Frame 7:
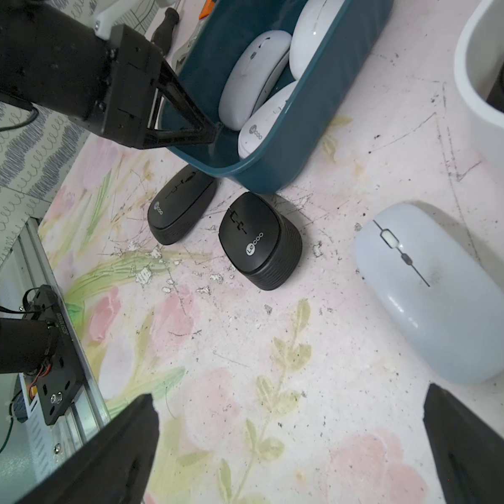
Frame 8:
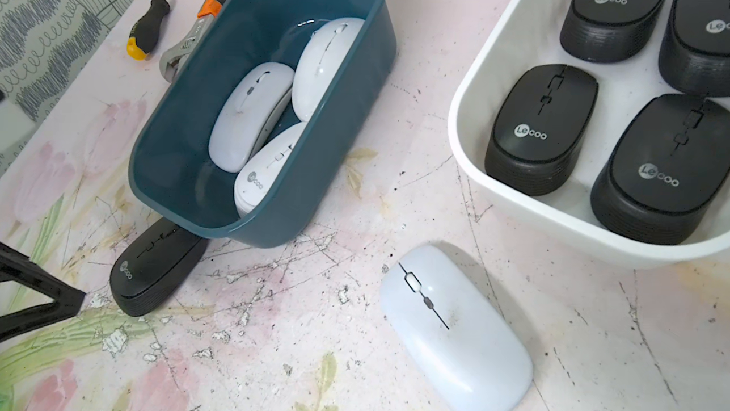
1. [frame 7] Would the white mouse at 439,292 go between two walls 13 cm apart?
Yes
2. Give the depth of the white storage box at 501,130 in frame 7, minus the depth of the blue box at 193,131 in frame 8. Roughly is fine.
-22 cm
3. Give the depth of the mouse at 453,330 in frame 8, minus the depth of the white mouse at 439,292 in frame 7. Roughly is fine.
7 cm
